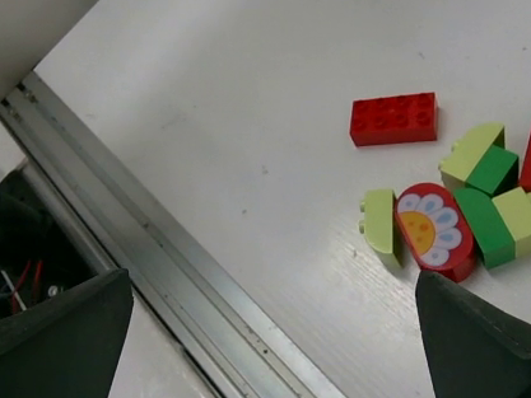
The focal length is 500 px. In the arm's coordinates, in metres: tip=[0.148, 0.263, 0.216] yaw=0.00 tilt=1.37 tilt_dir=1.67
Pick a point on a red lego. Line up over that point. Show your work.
Red lego: at (397, 120)
Going straight down, the gripper lands at: (411, 384)
Error right in the picture ≈ 0.013 m (measured parallel to the ground, though from here the point appears left of the landing spot)
Error up in the picture ≈ 0.184 m
Picture right, in the arm's axes = (cos(yaw), sin(yaw)) = (cos(0.00), sin(0.00)) = (1.000, 0.000)
Picture up, in the arm's axes = (-sin(yaw), cos(yaw)) = (0.000, 1.000)
Move = error right × picture right + error up × picture up = 0.013 × (1.000, 0.000) + 0.184 × (0.000, 1.000) = (0.013, 0.184) m
Target = tip + move = (0.148, 0.263) + (0.013, 0.184) = (0.161, 0.447) m
Length of the move = √(0.013² + 0.184²) = 0.184 m
Lined up to begin with (within 0.02 m)? 0.184 ≥ 0.02, so no
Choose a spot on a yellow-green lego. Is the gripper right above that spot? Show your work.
Yellow-green lego: at (516, 206)
Going straight down, the gripper lands at: (411, 384)
Error right in the picture ≈ 0.079 m
Error up in the picture ≈ 0.094 m
Picture right, in the arm's axes = (cos(yaw), sin(yaw)) = (cos(0.00), sin(0.00)) = (1.000, 0.000)
Picture up, in the arm's axes = (-sin(yaw), cos(yaw)) = (0.000, 1.000)
Move = error right × picture right + error up × picture up = 0.079 × (1.000, 0.000) + 0.094 × (0.000, 1.000) = (0.079, 0.094) m
Target = tip + move = (0.148, 0.263) + (0.079, 0.094) = (0.227, 0.357) m
Length of the move = √(0.079² + 0.094²) = 0.123 m
Lined up (within 0.02 m)? 0.123 ≥ 0.02, so no
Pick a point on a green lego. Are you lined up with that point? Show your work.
Green lego: at (493, 238)
Going straight down, the gripper lands at: (411, 384)
Error right in the picture ≈ 0.063 m
Error up in the picture ≈ 0.075 m
Picture right, in the arm's axes = (cos(yaw), sin(yaw)) = (cos(0.00), sin(0.00)) = (1.000, 0.000)
Picture up, in the arm's axes = (-sin(yaw), cos(yaw)) = (0.000, 1.000)
Move = error right × picture right + error up × picture up = 0.063 × (1.000, 0.000) + 0.075 × (0.000, 1.000) = (0.063, 0.075) m
Target = tip + move = (0.148, 0.263) + (0.063, 0.075) = (0.211, 0.338) m
Length of the move = √(0.063² + 0.075²) = 0.098 m
Lined up (within 0.02 m)? 0.098 ≥ 0.02, so no
